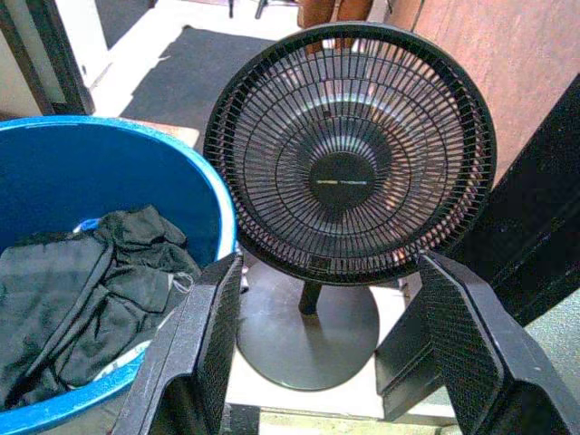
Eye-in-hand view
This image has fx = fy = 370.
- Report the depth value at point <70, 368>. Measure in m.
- I'd say 0.341 m.
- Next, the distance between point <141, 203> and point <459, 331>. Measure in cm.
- Around 43.2 cm.
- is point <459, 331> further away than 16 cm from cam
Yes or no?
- No
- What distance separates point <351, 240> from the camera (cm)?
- Maybe 49.2 cm.
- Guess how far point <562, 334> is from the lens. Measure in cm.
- Approximately 36.9 cm.
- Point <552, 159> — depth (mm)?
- Roughly 339 mm from the viewpoint.
